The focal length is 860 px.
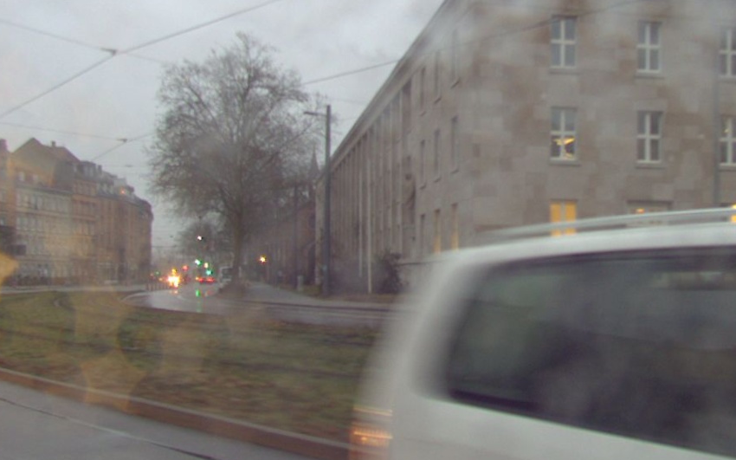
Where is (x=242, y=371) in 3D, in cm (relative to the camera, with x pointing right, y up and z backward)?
(-173, -191, -1210)

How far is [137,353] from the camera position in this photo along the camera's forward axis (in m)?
15.3

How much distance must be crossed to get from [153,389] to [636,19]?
889 centimetres

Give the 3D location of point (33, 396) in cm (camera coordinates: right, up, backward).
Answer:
(-397, -193, -1050)

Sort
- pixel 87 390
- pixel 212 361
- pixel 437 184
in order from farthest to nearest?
pixel 437 184, pixel 212 361, pixel 87 390

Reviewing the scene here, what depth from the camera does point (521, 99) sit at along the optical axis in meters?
33.0

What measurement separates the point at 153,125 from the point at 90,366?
49227mm

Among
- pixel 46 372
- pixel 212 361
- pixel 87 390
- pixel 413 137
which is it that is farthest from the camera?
pixel 413 137

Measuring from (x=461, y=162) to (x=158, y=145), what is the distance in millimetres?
32525

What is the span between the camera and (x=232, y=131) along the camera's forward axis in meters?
62.7

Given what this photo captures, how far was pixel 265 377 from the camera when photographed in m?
10.7

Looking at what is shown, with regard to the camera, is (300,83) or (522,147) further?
(300,83)

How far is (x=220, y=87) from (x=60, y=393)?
49971 mm

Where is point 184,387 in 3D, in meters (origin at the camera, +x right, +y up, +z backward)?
(-2.13, -1.79, -10.20)

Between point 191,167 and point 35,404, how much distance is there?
46.4 metres

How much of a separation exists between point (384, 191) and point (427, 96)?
13.9 metres

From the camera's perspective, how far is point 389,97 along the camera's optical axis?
51.8 metres

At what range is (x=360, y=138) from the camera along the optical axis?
212 ft

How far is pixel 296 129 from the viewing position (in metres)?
60.9

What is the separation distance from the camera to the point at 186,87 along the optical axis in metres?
60.6

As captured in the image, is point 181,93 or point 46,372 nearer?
point 46,372

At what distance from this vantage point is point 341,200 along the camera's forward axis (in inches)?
3042

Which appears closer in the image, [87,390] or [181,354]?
[87,390]
